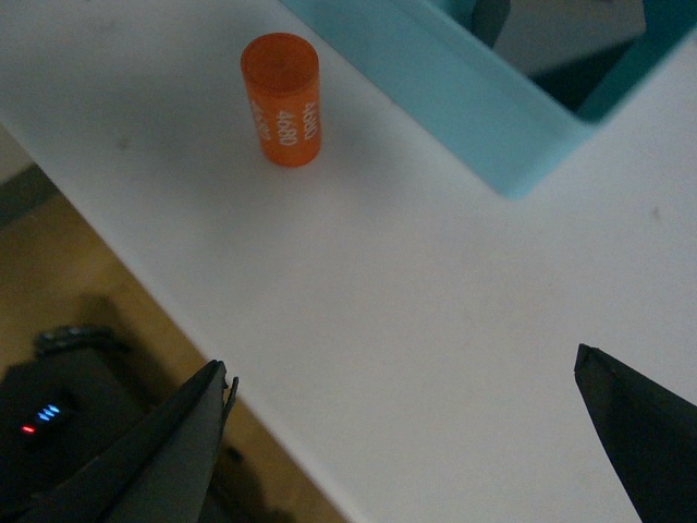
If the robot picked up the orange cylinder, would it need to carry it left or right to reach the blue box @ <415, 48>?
right

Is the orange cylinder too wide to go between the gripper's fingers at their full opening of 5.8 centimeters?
no

